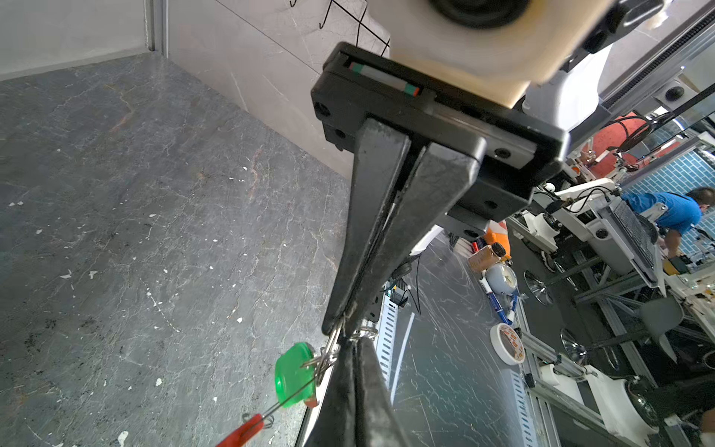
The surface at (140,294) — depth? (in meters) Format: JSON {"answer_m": 0.358}
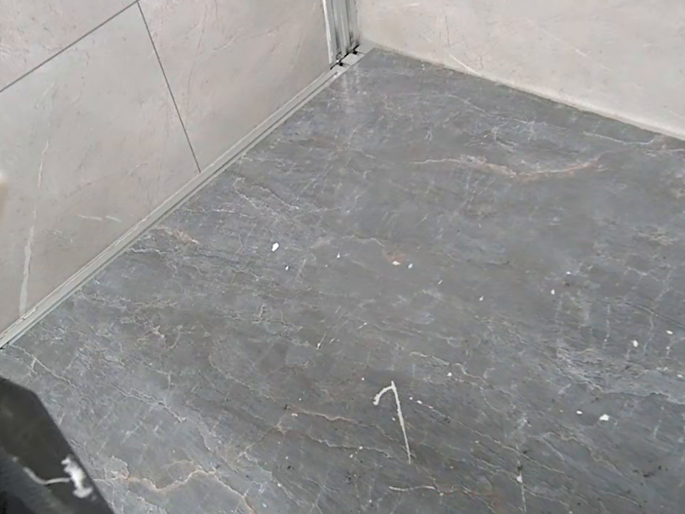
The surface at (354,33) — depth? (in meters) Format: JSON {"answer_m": 0.868}
